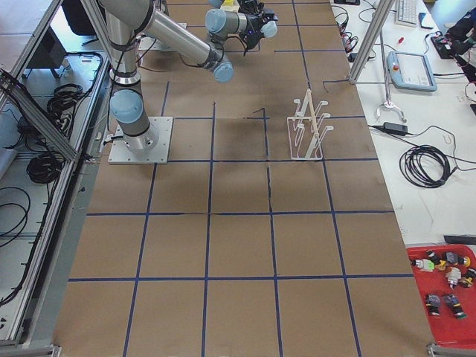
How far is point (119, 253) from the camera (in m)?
0.987
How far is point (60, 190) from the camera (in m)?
1.852
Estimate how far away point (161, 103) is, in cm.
134.5
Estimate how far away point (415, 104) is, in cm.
143.4
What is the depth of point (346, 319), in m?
0.876
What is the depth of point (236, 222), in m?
1.046
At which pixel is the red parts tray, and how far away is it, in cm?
(439, 270), 100.8 cm
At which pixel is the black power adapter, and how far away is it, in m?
(392, 128), 1.335 m
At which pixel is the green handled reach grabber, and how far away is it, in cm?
(388, 103), 141.3 cm
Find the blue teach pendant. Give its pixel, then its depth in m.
(407, 71), 1.514 m
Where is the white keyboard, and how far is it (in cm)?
(405, 15), 177.0 cm
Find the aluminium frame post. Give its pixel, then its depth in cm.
(381, 15), 110.1 cm
